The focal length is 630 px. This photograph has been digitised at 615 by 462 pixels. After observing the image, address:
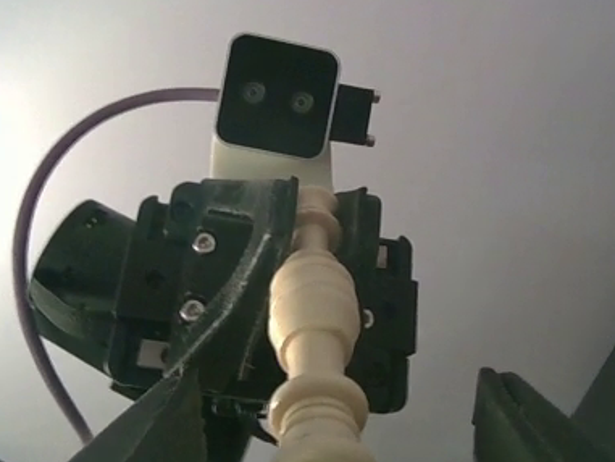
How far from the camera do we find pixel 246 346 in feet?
0.554

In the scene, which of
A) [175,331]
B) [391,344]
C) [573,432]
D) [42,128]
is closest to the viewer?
[573,432]

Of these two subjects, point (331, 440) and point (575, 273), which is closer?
point (331, 440)

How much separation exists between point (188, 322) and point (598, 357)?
63.7 centimetres

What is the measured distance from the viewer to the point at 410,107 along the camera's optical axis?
0.671 meters

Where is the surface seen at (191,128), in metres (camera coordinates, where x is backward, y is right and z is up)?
(-0.677, -0.125, 0.111)

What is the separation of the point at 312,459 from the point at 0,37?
2.369ft

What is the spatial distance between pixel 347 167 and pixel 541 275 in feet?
0.800

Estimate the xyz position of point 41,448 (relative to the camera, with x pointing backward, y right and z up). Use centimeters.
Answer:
(-75.6, -31.0, -25.2)

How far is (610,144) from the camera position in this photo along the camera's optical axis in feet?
2.189

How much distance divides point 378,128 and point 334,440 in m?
0.609

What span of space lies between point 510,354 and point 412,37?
36.5cm

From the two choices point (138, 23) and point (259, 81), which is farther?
point (138, 23)

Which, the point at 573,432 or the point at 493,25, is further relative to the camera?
the point at 493,25

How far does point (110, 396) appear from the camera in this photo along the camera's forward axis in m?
0.721

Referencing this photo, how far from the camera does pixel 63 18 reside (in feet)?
2.203

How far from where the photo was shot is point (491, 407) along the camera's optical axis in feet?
0.283

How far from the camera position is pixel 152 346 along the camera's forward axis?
8.29 inches

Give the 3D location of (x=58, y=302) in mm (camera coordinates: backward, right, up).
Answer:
(-277, -107, -31)

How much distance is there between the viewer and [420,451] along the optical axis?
73.2 centimetres

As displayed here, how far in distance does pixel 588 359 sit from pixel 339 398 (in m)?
0.691

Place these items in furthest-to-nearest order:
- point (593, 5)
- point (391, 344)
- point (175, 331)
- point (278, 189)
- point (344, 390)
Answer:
point (593, 5)
point (391, 344)
point (175, 331)
point (278, 189)
point (344, 390)

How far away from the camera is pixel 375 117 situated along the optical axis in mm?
674
